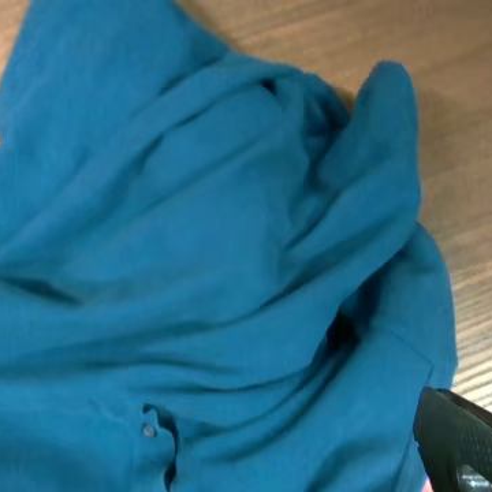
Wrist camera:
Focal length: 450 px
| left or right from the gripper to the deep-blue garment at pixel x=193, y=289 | left |
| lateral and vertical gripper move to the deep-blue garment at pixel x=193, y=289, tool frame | 1.4 centimetres left, 8.6 centimetres down |
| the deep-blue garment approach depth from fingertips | 19.8 centimetres |
